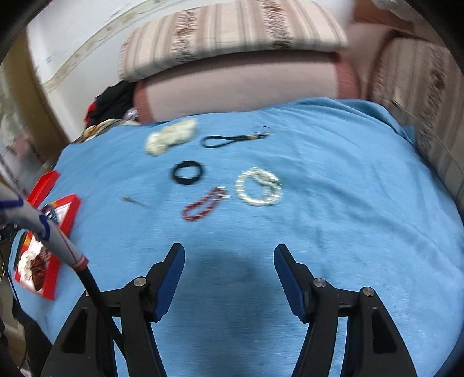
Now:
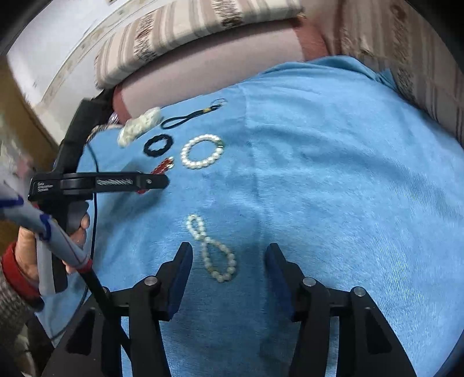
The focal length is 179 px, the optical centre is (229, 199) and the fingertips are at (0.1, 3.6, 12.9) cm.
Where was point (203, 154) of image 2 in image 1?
[260, 191]
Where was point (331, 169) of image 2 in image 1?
[370, 230]
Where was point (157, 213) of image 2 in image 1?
[220, 247]
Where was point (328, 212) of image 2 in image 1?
[367, 264]
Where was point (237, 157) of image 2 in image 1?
[296, 203]
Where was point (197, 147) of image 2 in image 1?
[251, 181]
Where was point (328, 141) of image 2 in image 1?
[373, 208]
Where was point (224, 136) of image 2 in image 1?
[282, 178]
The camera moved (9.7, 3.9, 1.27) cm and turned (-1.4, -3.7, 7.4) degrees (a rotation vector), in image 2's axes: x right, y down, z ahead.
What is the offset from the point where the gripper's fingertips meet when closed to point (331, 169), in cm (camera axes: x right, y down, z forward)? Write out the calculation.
In image 1: (370, 230)
Lens distortion: too large to triangulate
Estimated depth ~ 14.8 cm
Right of the camera ~ 9.7 cm
Down from the camera ~ -2.9 cm
Offset = (right, down, depth) - fingertips = (9.7, -2.9, 14.8) - (0.1, 3.6, 12.9) = (9.6, -6.5, 1.9) cm
Between the fingers? no
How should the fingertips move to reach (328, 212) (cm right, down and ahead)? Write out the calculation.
In image 1: (367, 264)
Lens distortion: too large to triangulate
Estimated depth ~ 12.7 cm
Right of the camera ~ 7.9 cm
Down from the camera ~ 1.0 cm
Offset = (right, down, depth) - fingertips = (7.9, 1.0, 12.7) - (0.1, 3.6, 12.9) = (7.8, -2.6, -0.2) cm
Between the fingers? no
